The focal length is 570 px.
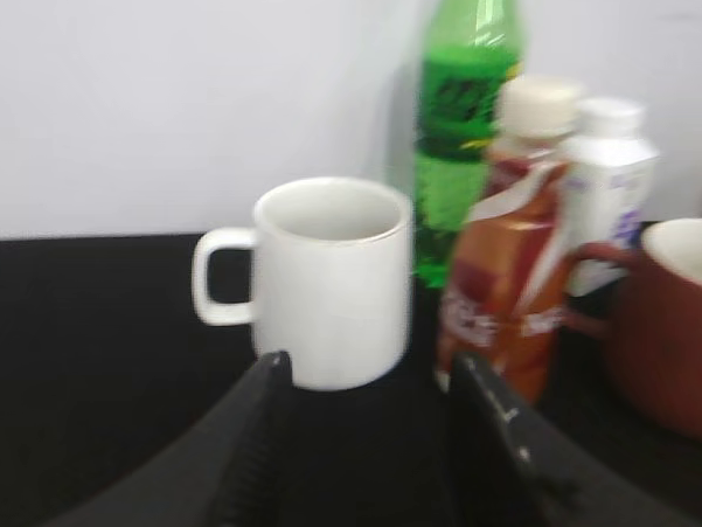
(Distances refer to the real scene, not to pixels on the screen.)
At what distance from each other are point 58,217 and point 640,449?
1.293ft

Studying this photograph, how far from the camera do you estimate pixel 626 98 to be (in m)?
0.432

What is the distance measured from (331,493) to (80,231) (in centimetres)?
29.1

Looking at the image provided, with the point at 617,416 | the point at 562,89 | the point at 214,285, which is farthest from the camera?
the point at 214,285

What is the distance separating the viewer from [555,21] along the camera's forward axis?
0.397 m

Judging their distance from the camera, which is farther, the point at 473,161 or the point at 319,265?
the point at 473,161

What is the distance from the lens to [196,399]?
0.282 metres

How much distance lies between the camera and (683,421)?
265mm

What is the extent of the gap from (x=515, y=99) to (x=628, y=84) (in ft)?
0.854

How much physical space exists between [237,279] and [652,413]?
24.3 cm

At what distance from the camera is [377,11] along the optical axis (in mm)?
374

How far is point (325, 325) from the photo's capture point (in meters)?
0.268

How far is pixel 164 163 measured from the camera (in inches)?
16.15

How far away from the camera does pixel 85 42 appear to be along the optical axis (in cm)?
36.3

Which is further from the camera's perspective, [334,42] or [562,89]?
[334,42]

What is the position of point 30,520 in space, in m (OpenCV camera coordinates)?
(-0.122, 0.098, 0.226)

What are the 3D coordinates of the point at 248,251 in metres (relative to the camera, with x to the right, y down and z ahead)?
(-0.072, -0.008, 0.404)

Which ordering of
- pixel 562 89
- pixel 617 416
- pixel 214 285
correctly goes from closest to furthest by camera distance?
pixel 562 89
pixel 617 416
pixel 214 285

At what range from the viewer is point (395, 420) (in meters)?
0.275

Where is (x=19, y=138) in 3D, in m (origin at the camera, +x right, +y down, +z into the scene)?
(-0.224, -0.085, 0.391)

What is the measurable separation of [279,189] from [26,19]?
20.5cm

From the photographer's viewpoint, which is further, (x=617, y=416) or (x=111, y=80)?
(x=111, y=80)

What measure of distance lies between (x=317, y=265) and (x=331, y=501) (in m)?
0.096
